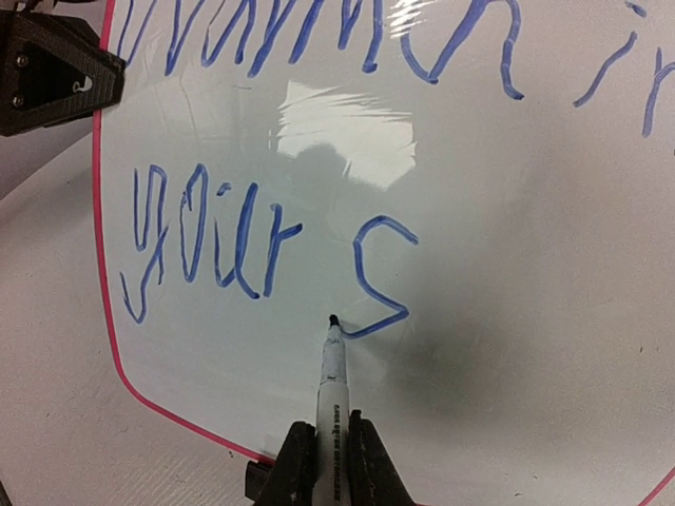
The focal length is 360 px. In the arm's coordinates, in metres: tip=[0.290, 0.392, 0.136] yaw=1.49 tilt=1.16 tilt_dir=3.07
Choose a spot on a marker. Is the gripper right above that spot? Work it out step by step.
Marker: pixel (331, 487)
Going straight down, the gripper lands at: (337, 435)
Error right in the image ≈ -0.002 m
Error up in the image ≈ -0.015 m
Image right, in the arm's axes = (cos(yaw), sin(yaw)) = (cos(1.49), sin(1.49)) = (0.081, 0.997)
Image up, in the arm's axes = (-sin(yaw), cos(yaw)) = (-0.997, 0.081)
Move = error right × image right + error up × image up = -0.002 × (0.081, 0.997) + (-0.015) × (-0.997, 0.081) = (0.015, -0.003) m
New position = tip + move = (0.290, 0.392) + (0.015, -0.003) = (0.305, 0.389) m
Distance to move = √(0.015² + (-0.003)²) = 0.015 m
Lined up (within 0.02 m)? 0.015 < 0.02, so yes
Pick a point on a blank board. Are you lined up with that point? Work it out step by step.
Blank board: pixel (441, 173)
Going straight down, the gripper lands at: (337, 435)
Error right in the image ≈ 0.034 m
Error up in the image ≈ 0.071 m
Image right, in the arm's axes = (cos(yaw), sin(yaw)) = (cos(1.49), sin(1.49)) = (0.081, 0.997)
Image up, in the arm's axes = (-sin(yaw), cos(yaw)) = (-0.997, 0.081)
Move = error right × image right + error up × image up = 0.034 × (0.081, 0.997) + 0.071 × (-0.997, 0.081) = (-0.068, 0.040) m
New position = tip + move = (0.290, 0.392) + (-0.068, 0.040) = (0.222, 0.432) m
Distance to move = √((-0.068)² + 0.040²) = 0.079 m
Lined up (within 0.02 m)? 0.079 ≥ 0.02, so no
